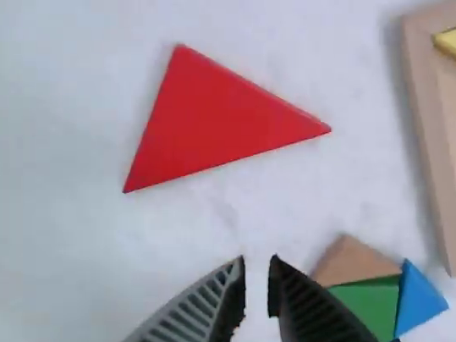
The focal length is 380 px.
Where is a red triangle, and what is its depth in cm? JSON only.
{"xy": [211, 124], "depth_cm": 16.4}
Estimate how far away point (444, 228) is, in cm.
19.7
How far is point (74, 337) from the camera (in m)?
0.212
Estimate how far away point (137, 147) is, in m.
0.167
